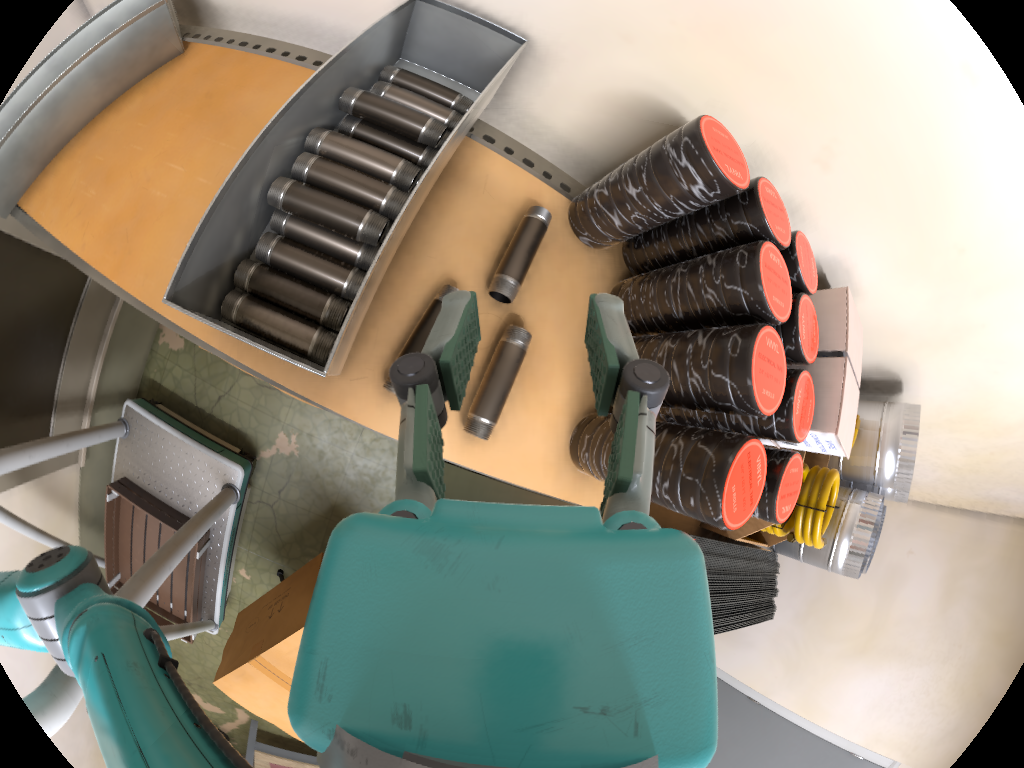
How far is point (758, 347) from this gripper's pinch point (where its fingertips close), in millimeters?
171

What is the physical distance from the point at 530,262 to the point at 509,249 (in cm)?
2.3

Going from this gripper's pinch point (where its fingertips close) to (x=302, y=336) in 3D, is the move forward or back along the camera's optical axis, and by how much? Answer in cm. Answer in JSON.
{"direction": "forward", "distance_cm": 9.2}

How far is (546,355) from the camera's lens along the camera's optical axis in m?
0.341

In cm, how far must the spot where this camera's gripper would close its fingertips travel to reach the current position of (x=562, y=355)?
21.8

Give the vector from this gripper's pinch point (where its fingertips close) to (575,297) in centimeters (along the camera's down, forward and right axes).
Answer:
(-7.1, 21.8, 5.8)

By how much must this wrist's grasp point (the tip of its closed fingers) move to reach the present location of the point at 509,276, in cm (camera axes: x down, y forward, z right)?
(-7.4, 16.1, -1.0)

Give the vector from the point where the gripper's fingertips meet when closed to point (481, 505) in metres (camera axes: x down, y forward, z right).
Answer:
(0.042, -0.071, -0.013)

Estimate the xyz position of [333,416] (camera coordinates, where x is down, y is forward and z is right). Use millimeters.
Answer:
(126, 1234, -689)

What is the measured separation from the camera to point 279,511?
114.0cm

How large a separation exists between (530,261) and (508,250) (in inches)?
0.88

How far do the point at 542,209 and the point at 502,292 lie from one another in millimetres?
97

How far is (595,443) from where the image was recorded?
31.3 centimetres

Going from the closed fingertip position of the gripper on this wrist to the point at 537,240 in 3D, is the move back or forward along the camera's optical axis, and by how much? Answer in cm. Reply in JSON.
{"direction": "forward", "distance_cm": 17.1}

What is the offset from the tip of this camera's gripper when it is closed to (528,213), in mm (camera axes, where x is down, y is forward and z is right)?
(-144, 175, 8)

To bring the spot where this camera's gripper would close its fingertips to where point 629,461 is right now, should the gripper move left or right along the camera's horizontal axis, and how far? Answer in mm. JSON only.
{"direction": "right", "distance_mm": 20}

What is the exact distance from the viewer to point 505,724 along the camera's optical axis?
0.105 feet

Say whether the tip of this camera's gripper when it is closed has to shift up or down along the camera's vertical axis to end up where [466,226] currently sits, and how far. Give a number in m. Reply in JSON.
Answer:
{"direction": "up", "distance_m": 0.129}

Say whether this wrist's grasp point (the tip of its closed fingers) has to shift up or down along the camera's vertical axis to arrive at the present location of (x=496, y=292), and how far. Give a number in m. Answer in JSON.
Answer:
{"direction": "up", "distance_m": 0.065}

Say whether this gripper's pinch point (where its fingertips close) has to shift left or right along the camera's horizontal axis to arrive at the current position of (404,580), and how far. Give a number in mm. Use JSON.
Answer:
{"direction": "left", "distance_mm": 25}
